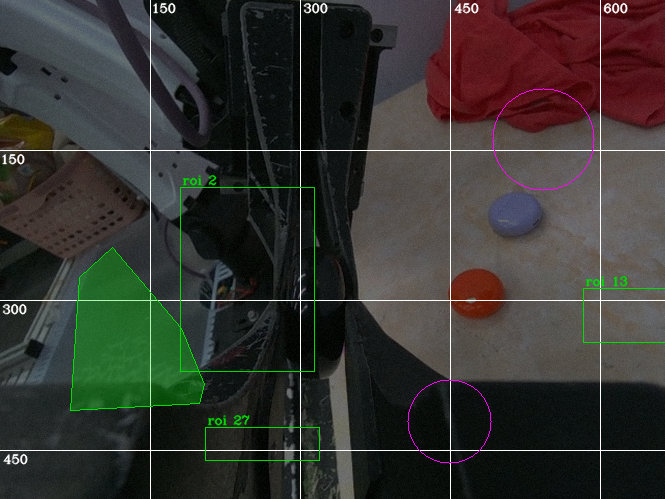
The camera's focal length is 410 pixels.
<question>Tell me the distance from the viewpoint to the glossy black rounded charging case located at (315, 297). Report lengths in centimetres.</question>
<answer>Somewhere near 13.1 cm.</answer>
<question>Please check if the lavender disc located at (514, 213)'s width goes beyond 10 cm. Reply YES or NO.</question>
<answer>NO</answer>
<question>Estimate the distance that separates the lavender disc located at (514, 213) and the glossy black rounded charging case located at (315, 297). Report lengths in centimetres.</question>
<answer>Estimated: 32.6 cm.</answer>
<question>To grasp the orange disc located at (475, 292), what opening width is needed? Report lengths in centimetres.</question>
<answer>My estimate is 4.8 cm.</answer>
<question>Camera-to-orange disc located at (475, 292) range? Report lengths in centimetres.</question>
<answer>36.4 cm from the camera.</answer>
